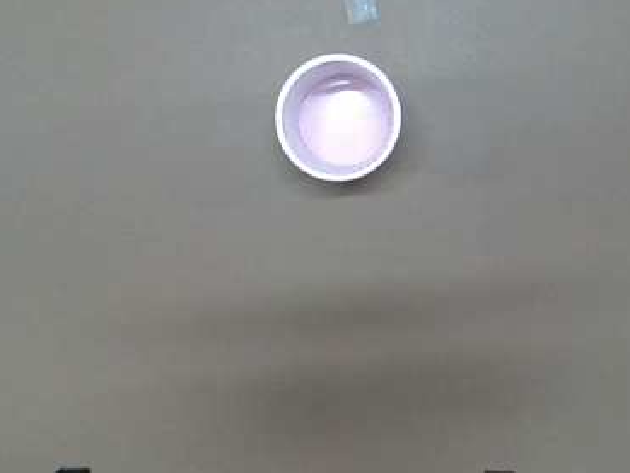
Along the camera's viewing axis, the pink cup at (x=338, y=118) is 56cm out.
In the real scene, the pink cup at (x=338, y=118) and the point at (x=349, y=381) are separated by 23cm, point to point.
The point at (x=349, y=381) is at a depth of 60cm.
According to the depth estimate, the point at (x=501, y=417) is 59cm from the camera.
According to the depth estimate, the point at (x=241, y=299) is 59cm from the camera.
